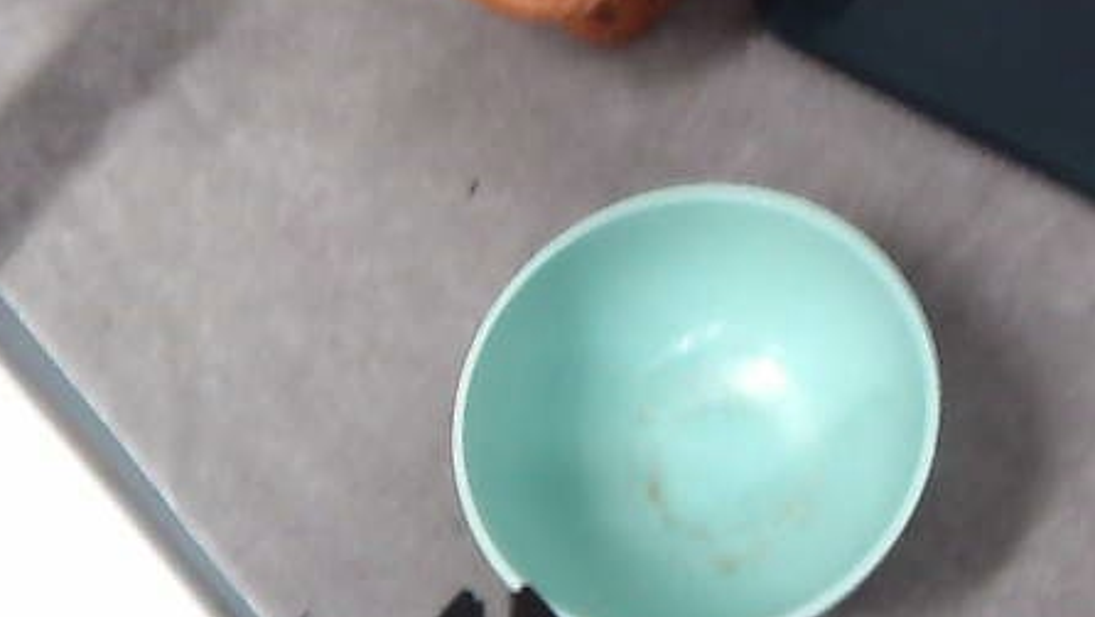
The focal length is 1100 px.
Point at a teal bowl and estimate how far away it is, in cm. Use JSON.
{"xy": [698, 401], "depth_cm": 32.8}
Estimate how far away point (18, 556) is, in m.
0.400
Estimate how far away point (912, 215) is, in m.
0.328
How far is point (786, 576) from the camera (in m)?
0.296
